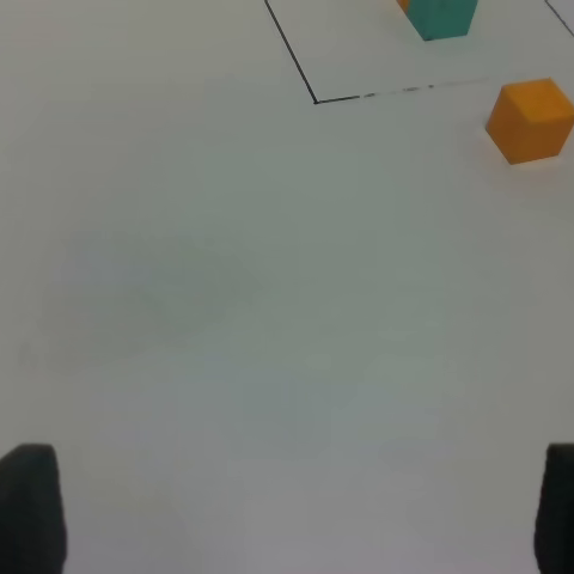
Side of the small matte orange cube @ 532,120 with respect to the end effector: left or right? Looks like right.
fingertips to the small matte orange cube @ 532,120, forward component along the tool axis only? That'd be 0.37 metres.
